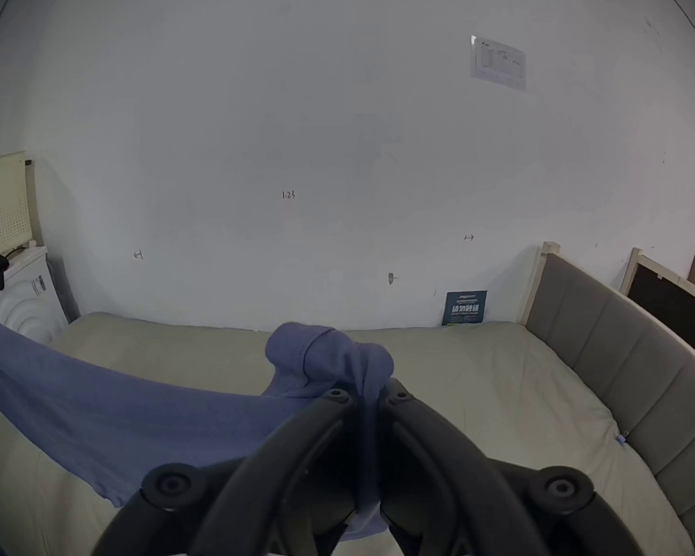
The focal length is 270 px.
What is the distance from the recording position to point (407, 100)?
0.674 meters

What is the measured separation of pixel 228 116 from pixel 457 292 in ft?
3.273

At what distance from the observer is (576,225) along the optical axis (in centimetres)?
83.7

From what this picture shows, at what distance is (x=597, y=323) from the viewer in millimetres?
542

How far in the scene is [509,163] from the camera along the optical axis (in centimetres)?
74.6

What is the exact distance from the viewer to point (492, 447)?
0.473m

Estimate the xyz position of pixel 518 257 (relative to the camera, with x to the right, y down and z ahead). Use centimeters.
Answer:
(66.1, -7.3, 89.2)

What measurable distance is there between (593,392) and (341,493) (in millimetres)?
866

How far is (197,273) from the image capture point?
886 millimetres

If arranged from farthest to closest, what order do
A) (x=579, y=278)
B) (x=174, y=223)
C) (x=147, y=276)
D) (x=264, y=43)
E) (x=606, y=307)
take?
1. (x=147, y=276)
2. (x=174, y=223)
3. (x=579, y=278)
4. (x=264, y=43)
5. (x=606, y=307)

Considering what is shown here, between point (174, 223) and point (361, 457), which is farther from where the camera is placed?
point (174, 223)

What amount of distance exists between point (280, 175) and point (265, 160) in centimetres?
6.5

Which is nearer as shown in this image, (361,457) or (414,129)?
(361,457)

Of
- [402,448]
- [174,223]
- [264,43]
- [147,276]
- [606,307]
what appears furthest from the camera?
[147,276]

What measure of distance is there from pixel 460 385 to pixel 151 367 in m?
0.944

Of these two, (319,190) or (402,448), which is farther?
(319,190)

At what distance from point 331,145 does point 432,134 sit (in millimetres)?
313

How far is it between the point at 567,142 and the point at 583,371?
33.06 inches

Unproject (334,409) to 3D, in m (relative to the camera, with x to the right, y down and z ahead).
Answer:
(-0.005, 0.045, 0.085)

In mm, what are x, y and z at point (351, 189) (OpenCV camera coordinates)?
(9, -271, 788)

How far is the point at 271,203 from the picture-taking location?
0.798 m

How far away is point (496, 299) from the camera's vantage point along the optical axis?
3.168 feet

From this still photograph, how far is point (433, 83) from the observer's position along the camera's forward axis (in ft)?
2.121
